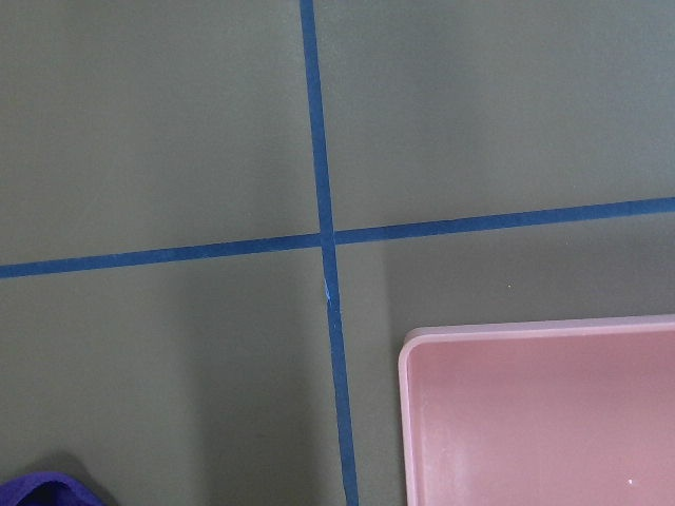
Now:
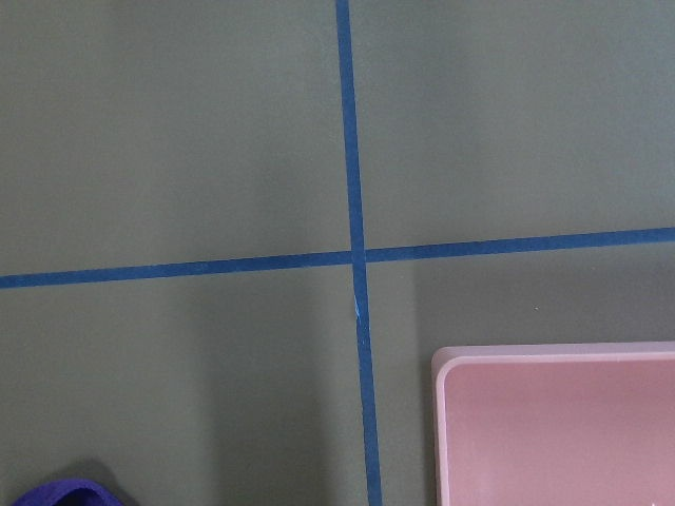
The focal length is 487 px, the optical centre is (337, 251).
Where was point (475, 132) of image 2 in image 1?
[443, 108]
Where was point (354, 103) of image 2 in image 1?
[319, 82]
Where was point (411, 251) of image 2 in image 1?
[381, 231]
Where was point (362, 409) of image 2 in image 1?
[335, 393]
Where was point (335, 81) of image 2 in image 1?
[299, 59]
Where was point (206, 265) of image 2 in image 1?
[172, 251]
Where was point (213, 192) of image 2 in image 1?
[178, 177]
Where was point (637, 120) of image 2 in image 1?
[609, 91]
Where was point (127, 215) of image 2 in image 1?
[90, 203]
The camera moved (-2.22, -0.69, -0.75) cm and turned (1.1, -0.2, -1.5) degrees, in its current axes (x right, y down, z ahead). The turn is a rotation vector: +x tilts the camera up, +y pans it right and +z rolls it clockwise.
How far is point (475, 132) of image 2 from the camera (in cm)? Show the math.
Same point in image 1: (443, 108)
Lens distortion: small
Corrected for the turn = (443, 108) rotated by (-1.1, 0.2, 1.5) degrees = (448, 121)
Disparity in x = 448 - 475 = -27 px
Pixels from centre = 448 - 337 = 111 px
Depth = (focal length * move right - pixels from centre * move ahead) / disparity = (487 * (-2.22) - 111 * (-0.75)) / (-27) = (-1081.14 - (-83.25)) / (-27) = -997.89 / (-27) = 37.0 cm
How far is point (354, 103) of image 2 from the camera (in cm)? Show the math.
Same point in image 1: (319, 82)
Lens distortion: small
Corrected for the turn = (319, 82) rotated by (-1.1, 0.2, 1.5) degrees = (325, 92)
Disparity in x = 325 - 354 = -29 px
Pixels from centre = 325 - 337 = -12 px
Depth = (focal length * move right - pixels from centre * move ahead) / disparity = (487 * (-2.22) - (-12) * (-0.75)) / (-29) = (-1081.14 - 9) / (-29) = -1090.14 / (-29) = 37.6 cm
